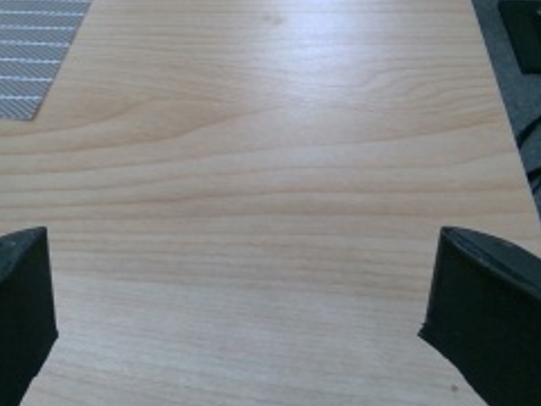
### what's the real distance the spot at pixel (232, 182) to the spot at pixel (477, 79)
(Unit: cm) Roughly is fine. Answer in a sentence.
The straight-line distance between the spot at pixel (232, 182) and the spot at pixel (477, 79) is 12 cm.

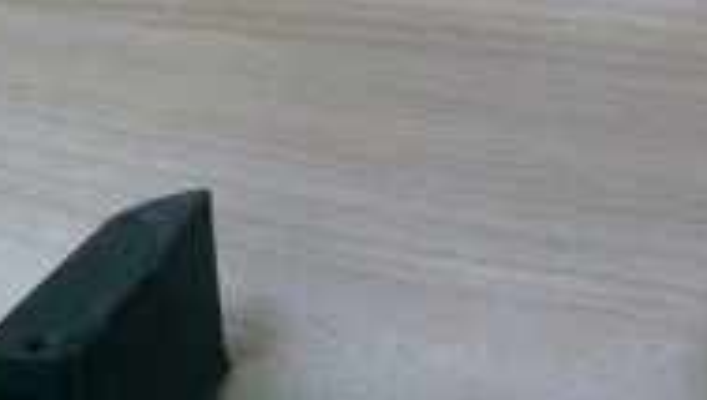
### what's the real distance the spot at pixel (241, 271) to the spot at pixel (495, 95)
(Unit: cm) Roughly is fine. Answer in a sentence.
The straight-line distance between the spot at pixel (241, 271) and the spot at pixel (495, 95) is 5 cm.

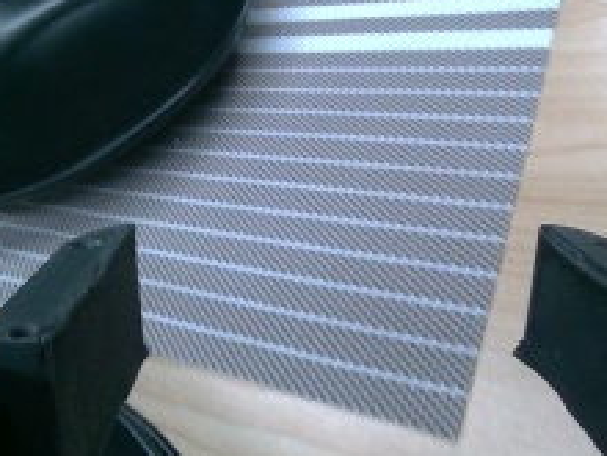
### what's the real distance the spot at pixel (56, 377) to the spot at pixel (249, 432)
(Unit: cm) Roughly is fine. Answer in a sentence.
The straight-line distance between the spot at pixel (56, 377) and the spot at pixel (249, 432) is 12 cm.

